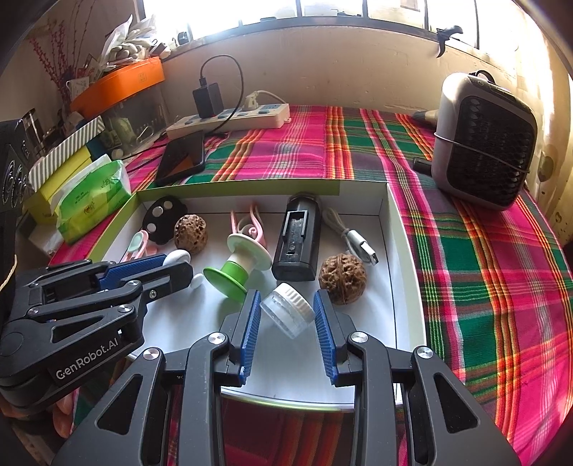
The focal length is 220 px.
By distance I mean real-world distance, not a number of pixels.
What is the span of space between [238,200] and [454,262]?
0.611 feet

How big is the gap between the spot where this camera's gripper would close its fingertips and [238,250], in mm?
43

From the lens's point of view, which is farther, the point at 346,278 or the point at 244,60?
the point at 244,60

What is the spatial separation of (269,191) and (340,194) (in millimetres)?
56

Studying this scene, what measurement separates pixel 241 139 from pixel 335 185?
21.3 cm

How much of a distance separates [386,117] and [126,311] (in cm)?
47.0

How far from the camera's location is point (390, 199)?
0.142m

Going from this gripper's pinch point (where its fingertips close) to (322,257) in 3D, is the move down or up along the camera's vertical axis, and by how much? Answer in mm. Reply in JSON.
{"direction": "up", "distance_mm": 25}

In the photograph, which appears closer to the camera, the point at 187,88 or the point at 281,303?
the point at 281,303

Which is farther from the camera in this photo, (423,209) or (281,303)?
(423,209)

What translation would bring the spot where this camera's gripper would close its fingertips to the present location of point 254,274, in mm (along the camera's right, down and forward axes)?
(-23, -13, 22)

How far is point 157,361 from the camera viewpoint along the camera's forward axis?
0.199ft

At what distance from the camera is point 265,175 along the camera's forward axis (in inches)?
9.13

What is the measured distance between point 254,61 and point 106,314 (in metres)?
0.538

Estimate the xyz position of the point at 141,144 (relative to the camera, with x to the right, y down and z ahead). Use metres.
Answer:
(-0.357, -0.239, 0.424)

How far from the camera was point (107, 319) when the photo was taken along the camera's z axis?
0.063 m

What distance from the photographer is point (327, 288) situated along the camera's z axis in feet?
0.397

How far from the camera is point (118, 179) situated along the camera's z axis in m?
0.223

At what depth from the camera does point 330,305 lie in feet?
0.334

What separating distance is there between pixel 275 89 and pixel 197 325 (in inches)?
19.71

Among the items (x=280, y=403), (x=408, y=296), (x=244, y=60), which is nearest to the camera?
(x=280, y=403)

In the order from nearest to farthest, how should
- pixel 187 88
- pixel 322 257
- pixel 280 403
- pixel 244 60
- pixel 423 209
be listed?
pixel 280 403 → pixel 322 257 → pixel 423 209 → pixel 244 60 → pixel 187 88

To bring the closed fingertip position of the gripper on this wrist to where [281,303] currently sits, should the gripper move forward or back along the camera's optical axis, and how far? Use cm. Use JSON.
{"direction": "back", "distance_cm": 2.3}

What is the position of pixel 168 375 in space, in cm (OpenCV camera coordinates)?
(-4.2, 4.9, 6.1)

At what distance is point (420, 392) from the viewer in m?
0.048

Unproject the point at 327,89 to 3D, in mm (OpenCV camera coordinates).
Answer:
(95, -335, 400)

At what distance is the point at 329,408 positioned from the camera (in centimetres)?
6.6
